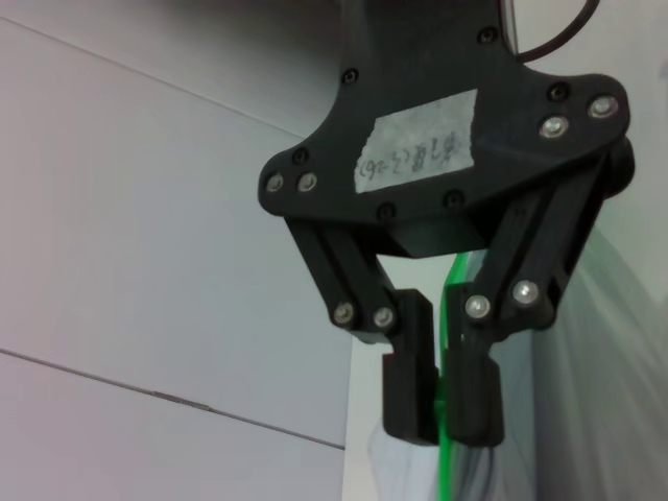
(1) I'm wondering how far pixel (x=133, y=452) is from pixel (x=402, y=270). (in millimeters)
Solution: 263 mm
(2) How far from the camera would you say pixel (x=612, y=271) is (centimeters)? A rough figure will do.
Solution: 30 cm
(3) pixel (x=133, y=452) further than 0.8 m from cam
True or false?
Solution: false
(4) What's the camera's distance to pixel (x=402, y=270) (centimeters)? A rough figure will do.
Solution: 56 cm
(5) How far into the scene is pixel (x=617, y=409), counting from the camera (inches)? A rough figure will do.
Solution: 11 in
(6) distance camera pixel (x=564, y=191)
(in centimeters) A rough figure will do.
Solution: 13 cm
